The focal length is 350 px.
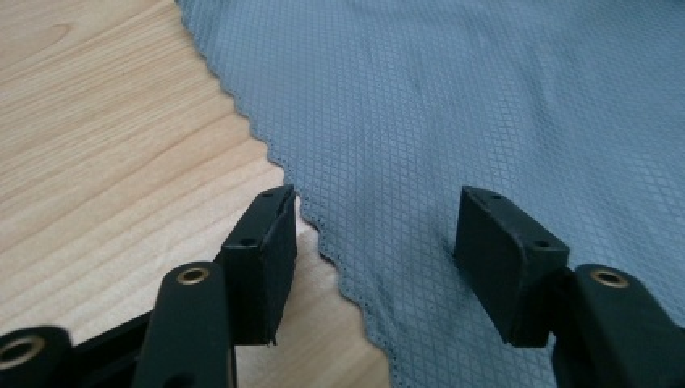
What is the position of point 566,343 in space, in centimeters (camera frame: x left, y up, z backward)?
(-4.1, -2.7, -6.4)

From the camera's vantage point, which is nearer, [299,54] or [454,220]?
[454,220]

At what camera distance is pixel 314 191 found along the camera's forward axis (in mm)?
119

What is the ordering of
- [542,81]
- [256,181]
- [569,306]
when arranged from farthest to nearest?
[542,81] → [256,181] → [569,306]

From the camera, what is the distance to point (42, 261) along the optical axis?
0.11m

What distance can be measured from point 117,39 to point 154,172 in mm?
82

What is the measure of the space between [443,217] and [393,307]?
0.097 ft

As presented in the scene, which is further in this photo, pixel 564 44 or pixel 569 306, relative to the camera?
pixel 564 44

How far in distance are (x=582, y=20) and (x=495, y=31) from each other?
4.4 centimetres

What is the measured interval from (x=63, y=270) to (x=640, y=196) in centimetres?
18.8

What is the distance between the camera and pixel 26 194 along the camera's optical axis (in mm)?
119

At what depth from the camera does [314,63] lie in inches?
5.95

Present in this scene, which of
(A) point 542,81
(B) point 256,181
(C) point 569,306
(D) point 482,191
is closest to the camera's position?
(C) point 569,306

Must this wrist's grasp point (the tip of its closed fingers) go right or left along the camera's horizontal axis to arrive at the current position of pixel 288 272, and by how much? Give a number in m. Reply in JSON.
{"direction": "left", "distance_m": 0.023}

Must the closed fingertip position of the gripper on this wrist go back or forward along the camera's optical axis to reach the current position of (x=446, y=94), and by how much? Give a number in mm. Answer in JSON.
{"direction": "forward", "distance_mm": 28}

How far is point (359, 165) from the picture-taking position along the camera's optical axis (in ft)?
0.41

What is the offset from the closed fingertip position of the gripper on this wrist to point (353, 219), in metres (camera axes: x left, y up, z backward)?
(0.006, -0.001, -0.001)

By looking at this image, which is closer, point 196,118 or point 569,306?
point 569,306

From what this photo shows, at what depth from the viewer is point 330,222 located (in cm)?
11.4

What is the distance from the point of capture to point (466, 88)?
142 millimetres

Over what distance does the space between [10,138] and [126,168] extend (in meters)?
0.05

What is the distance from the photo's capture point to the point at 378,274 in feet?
0.34

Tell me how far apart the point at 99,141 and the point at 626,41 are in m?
0.22

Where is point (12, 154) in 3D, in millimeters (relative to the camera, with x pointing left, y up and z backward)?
(121, 15, -127)

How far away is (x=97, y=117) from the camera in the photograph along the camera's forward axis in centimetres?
13.6

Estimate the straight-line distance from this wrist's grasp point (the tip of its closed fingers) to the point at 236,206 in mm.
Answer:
45

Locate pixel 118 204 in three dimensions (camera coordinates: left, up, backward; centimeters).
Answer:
(7.5, -0.3, -11.7)
